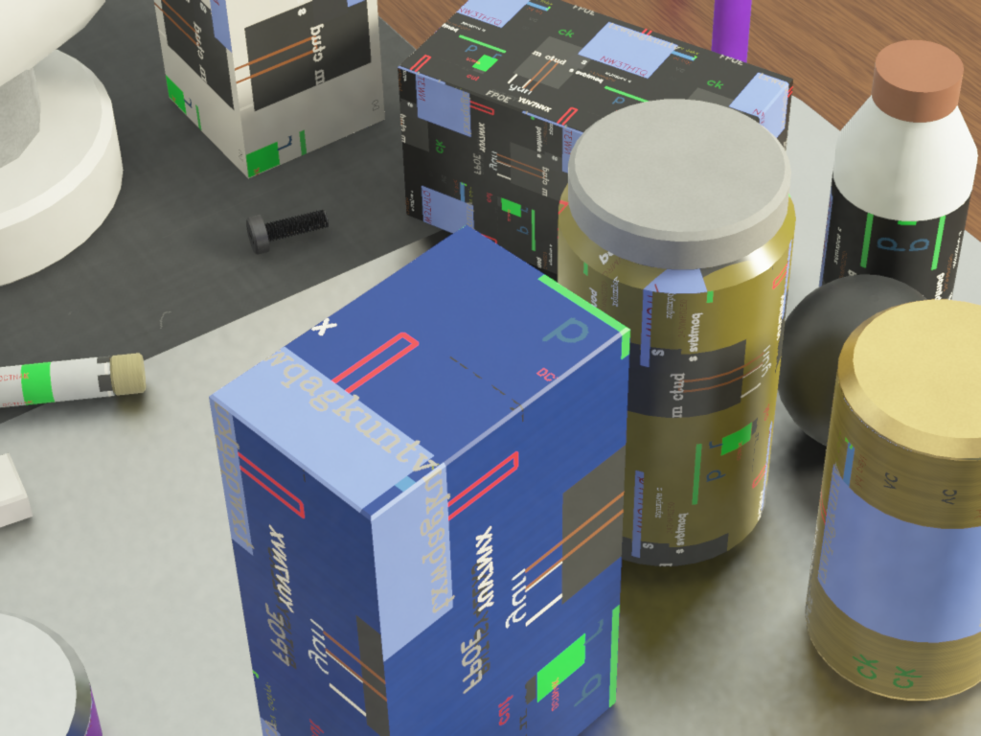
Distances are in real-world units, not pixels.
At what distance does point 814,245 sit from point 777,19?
1212mm

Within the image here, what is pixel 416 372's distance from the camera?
556mm

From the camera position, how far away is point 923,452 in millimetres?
600

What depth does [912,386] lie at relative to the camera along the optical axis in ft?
2.011

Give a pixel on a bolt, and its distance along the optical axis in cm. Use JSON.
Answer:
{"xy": [282, 228], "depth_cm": 84.1}

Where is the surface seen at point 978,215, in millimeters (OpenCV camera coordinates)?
(417, -131, 1803)

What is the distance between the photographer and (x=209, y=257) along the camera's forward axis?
2.770 feet

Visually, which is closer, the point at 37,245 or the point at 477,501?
the point at 477,501

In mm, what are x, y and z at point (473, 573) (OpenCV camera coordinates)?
(-5, 56, 571)

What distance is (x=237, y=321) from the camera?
0.817 metres

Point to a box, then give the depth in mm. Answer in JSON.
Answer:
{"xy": [433, 506], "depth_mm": 538}

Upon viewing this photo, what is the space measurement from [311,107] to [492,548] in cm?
34.9

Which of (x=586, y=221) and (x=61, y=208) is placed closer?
(x=586, y=221)

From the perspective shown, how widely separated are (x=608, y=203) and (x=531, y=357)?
3.42 inches

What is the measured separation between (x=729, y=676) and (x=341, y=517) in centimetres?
20.7

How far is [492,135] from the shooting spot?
80.2cm

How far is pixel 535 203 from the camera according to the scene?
2.667ft

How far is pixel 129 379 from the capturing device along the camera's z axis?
0.779m

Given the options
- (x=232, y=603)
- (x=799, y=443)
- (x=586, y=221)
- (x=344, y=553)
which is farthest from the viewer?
(x=799, y=443)
